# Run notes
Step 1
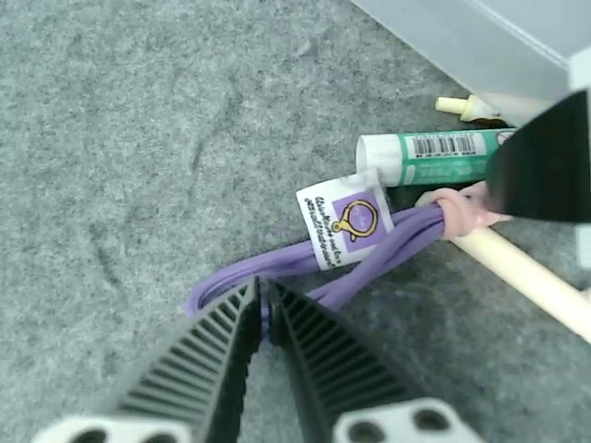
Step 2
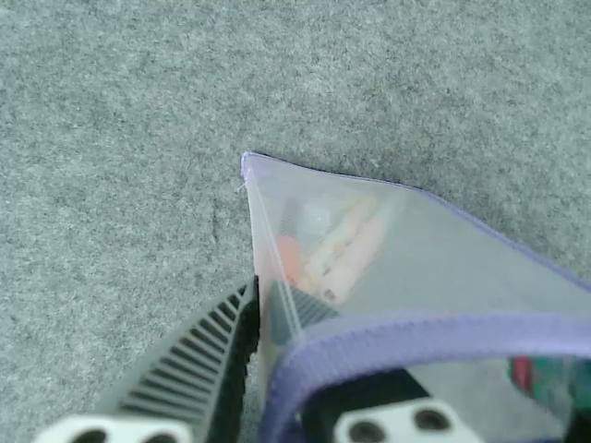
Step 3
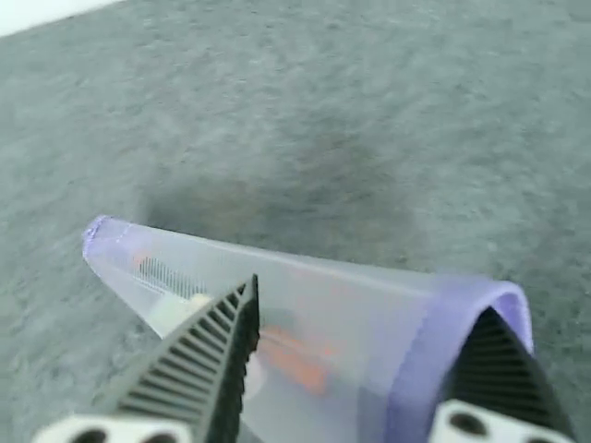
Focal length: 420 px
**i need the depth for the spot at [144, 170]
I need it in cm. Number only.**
32.4

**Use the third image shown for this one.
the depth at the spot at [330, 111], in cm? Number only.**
35.0

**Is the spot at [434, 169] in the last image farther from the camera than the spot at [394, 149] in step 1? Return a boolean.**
true

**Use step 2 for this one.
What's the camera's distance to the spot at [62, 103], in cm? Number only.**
26.6

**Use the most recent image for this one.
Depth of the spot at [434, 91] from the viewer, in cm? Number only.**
36.0

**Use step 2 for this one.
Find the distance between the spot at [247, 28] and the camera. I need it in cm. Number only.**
28.7

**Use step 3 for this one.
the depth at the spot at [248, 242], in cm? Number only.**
31.1

